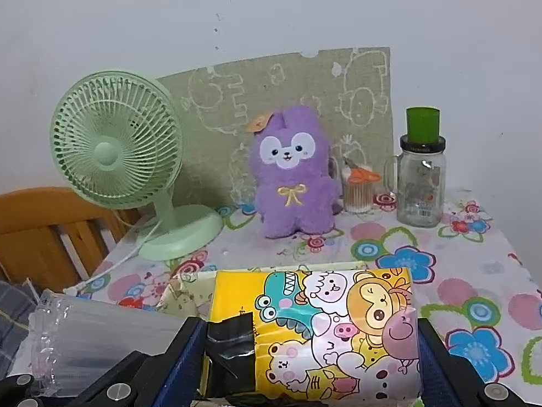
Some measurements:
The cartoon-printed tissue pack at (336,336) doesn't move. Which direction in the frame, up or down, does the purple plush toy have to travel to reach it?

Down.

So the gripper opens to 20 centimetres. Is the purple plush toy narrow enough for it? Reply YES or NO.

YES.

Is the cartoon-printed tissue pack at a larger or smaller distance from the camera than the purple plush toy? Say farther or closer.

Closer.

